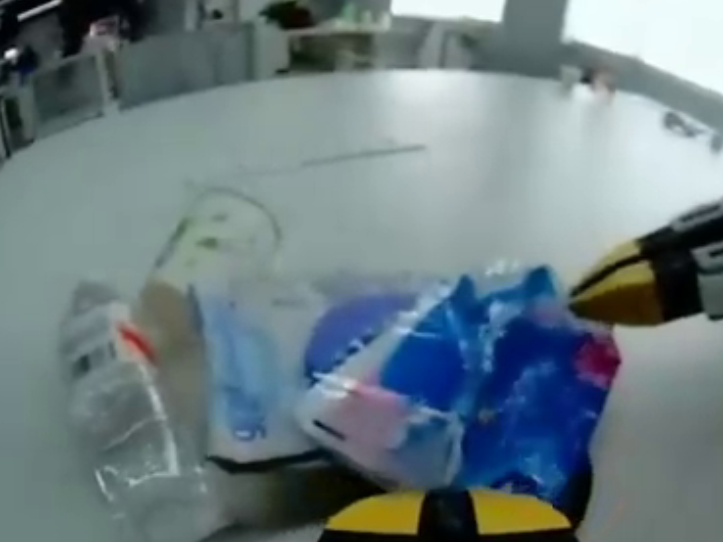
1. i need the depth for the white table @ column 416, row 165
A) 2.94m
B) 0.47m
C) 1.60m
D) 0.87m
B) 0.47m
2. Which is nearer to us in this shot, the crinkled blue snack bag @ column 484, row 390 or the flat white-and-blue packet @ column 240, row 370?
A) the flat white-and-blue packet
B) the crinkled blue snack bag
B) the crinkled blue snack bag
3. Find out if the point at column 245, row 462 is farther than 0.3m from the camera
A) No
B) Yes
A) No
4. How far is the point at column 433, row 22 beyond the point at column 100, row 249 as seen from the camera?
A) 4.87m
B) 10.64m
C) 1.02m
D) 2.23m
D) 2.23m
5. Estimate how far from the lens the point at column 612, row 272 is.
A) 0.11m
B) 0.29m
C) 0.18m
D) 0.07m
C) 0.18m
